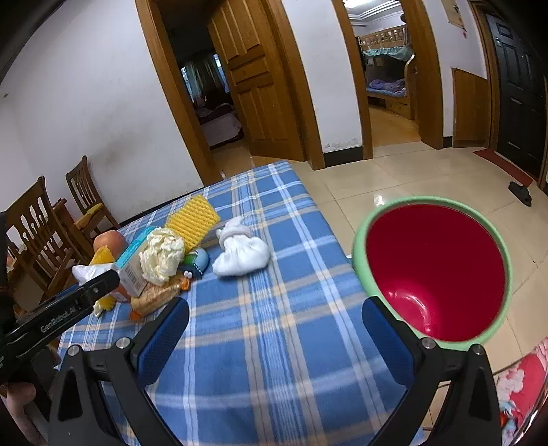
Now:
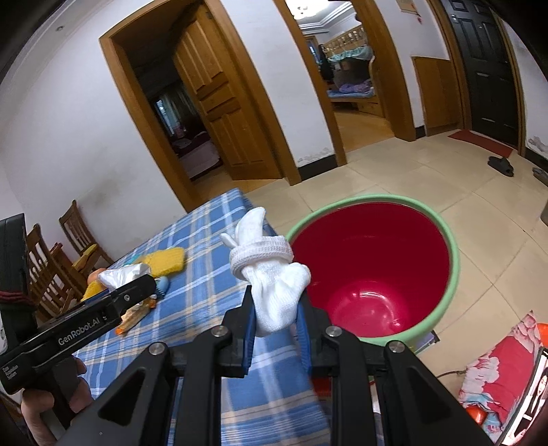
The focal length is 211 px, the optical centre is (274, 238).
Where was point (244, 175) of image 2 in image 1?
[265, 152]
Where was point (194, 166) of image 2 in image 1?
[211, 137]
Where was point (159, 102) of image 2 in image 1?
[183, 69]
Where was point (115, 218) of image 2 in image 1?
[126, 179]
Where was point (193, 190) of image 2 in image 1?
[211, 159]
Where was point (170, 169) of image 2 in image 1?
[191, 135]
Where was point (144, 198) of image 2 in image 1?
[159, 161]
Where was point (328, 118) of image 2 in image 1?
[362, 110]
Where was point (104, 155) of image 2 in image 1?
[123, 112]
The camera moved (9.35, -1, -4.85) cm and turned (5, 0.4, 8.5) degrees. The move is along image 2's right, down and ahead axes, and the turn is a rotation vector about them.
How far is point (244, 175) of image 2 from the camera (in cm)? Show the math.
Same point in image 1: (265, 152)
Lens distortion: small
With the camera's turn undone = (265, 152) rotated by (-5, -0.4, -8.5) degrees = (253, 175)
Parallax in x = 253 − 244 = 9 px, too small to triangulate
Depth ≈ 222.1 cm
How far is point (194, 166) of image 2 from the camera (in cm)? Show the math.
Same point in image 1: (211, 137)
Lens distortion: too large to triangulate
Depth ≈ 317.3 cm
